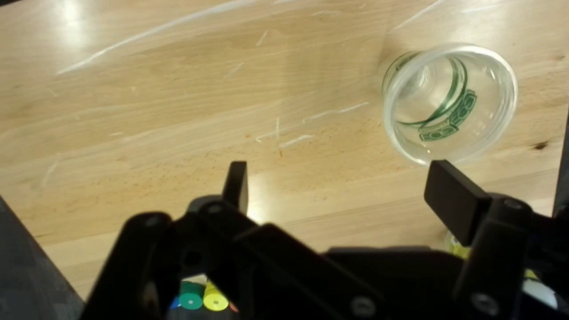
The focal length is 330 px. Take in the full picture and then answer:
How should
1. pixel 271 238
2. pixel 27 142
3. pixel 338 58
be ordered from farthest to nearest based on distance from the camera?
pixel 27 142 → pixel 338 58 → pixel 271 238

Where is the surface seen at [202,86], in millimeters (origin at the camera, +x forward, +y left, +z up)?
(363, 93, 84)

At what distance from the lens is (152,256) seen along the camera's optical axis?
3.52 inches

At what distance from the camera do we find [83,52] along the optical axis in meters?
0.350

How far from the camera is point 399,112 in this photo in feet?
1.208

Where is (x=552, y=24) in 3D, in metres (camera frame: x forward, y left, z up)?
(0.327, -0.268, 0.137)

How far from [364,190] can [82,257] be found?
420mm

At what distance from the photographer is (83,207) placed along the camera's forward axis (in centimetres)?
44.2

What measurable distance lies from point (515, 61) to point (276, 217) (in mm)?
326

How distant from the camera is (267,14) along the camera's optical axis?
0.331 meters

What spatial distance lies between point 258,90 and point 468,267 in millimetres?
314

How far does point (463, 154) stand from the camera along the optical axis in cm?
36.1

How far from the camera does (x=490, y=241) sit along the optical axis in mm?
89

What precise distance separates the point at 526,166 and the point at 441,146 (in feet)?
0.400

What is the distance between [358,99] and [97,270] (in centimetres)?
45.5

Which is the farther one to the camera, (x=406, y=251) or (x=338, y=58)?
(x=338, y=58)

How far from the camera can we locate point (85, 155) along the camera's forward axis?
0.407 m

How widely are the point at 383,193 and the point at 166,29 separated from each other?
31.6 centimetres

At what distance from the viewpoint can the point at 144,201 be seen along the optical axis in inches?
17.07

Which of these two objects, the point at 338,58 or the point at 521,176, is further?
the point at 521,176

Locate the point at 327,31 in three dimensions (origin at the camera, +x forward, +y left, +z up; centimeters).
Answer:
(33.7, -4.4, 13.5)

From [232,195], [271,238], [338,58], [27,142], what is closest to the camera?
[271,238]

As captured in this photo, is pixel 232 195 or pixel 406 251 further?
pixel 232 195
